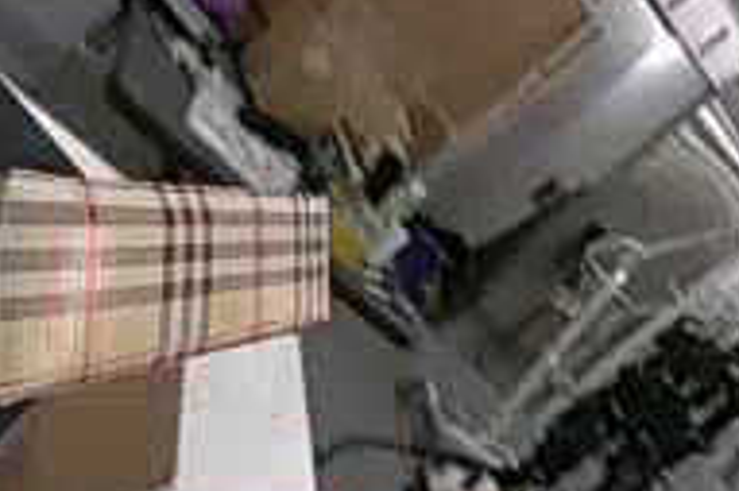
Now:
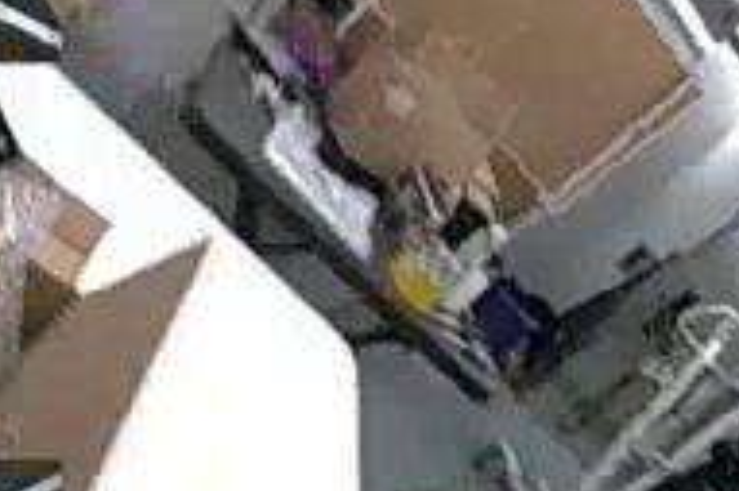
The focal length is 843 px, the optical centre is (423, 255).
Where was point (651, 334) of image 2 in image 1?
[561, 264]
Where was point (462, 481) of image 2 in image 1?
[390, 418]
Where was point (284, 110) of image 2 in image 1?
[203, 76]
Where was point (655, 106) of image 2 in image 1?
[560, 45]
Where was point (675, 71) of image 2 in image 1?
[578, 10]
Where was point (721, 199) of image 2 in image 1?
[625, 132]
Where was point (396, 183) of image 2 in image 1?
[317, 143]
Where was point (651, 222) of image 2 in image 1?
[560, 156]
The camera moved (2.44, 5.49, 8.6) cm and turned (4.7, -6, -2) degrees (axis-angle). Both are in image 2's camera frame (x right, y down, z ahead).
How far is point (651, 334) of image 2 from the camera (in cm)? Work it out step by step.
Same point in image 1: (561, 264)
Lens distortion: small
With the camera's turn undone = (561, 264) rotated by (-4.7, 6, 2) degrees = (653, 341)
Disparity in y = 341 - 334 = 7 px, too small to triangulate
Depth by eye ≈ 474.7 cm
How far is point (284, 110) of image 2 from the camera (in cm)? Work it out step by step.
Same point in image 1: (203, 76)
Lens distortion: small
With the camera's turn undone = (203, 76) rotated by (-4.7, 6, 2) degrees = (302, 144)
Disparity in y = 144 - 110 = 34 px
Pixels from centre = 144 - 255 = -111 px
Depth = (focal length × move down - pixels from centre × move ahead) / disparity = (843 × 5.49 - (-111) × 8.6) / 34 = (4628.07 - (-954.6)) / 34 = 5582.67 / 34 = 164.2 cm
